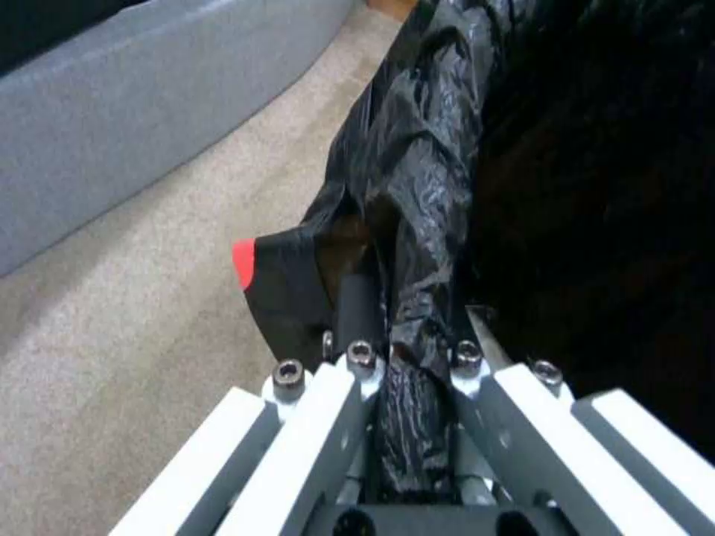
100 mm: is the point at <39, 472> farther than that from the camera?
yes
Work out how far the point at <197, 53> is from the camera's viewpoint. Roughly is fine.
530 mm
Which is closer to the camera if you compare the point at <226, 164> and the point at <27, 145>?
the point at <27, 145>
